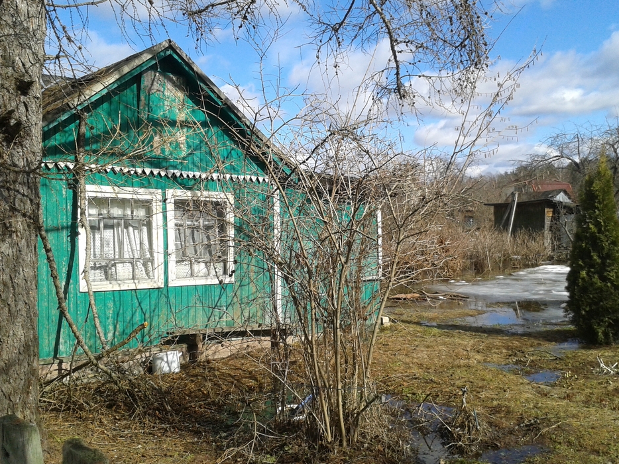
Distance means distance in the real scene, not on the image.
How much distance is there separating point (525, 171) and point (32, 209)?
3355cm

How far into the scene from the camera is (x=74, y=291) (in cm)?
708

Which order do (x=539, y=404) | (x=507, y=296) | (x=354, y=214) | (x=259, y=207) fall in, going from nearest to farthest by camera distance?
(x=354, y=214), (x=259, y=207), (x=539, y=404), (x=507, y=296)

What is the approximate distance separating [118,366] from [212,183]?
321 centimetres

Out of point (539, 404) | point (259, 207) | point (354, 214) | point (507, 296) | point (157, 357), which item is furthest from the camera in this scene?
point (507, 296)

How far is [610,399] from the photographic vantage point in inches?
245

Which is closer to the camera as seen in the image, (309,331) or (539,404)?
(309,331)

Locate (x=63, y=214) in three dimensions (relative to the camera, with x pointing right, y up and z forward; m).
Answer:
(-3.07, 0.22, 7.02)

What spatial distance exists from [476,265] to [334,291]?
20.0 meters

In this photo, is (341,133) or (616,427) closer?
(341,133)

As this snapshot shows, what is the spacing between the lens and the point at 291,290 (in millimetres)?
4364

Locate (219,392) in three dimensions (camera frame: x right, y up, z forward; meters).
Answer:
(-1.01, -1.81, 6.31)

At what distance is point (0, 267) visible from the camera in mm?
4203

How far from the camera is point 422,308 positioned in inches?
576

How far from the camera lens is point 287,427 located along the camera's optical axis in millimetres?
4619

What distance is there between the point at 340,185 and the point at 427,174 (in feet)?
2.33

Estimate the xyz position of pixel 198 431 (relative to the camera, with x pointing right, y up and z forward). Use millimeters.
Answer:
(-1057, -1901, 5339)

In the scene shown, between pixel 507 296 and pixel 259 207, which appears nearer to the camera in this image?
pixel 259 207

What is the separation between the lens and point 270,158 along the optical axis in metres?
4.38

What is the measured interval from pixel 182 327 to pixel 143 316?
1.84 ft

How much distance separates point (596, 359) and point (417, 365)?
2.62 metres

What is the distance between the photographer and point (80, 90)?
5312mm

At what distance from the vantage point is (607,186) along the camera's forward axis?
9243 mm
